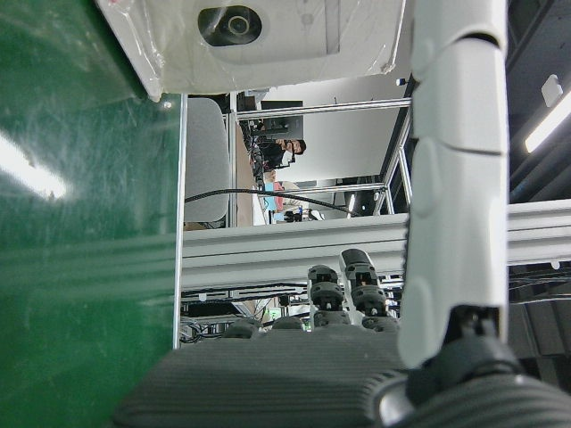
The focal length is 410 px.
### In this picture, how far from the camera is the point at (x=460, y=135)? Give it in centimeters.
About 6.7 cm from the camera.

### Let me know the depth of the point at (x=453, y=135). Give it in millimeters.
That's 67 mm.

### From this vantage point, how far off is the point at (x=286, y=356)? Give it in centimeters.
About 8.6 cm.

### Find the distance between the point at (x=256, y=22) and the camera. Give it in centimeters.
I'd estimate 22.0 cm.

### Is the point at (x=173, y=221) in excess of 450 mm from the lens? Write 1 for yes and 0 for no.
0

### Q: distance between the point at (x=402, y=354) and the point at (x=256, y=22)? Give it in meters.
They're about 0.199 m apart.

